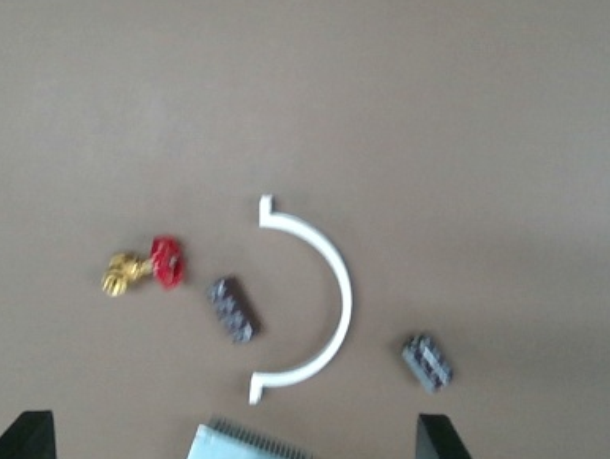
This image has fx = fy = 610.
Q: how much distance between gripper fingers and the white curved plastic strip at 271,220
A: I estimate 42.5 centimetres.
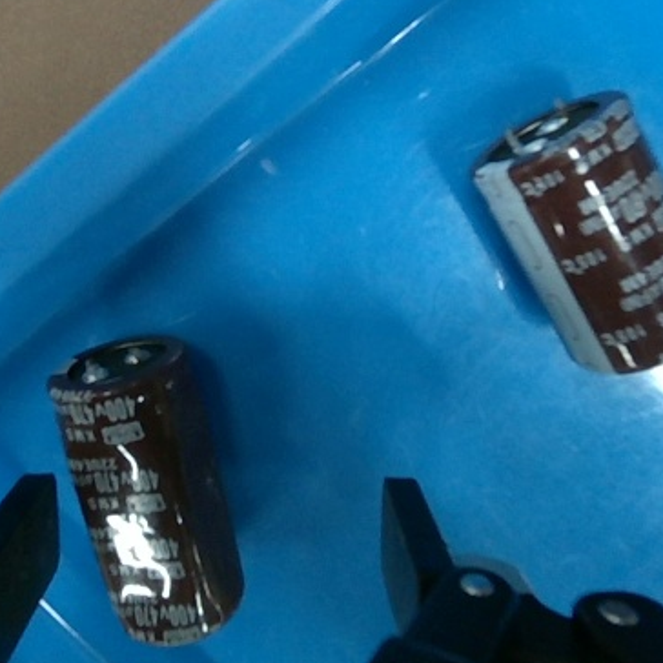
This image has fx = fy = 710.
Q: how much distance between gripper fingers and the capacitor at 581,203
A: I estimate 10.7 centimetres.
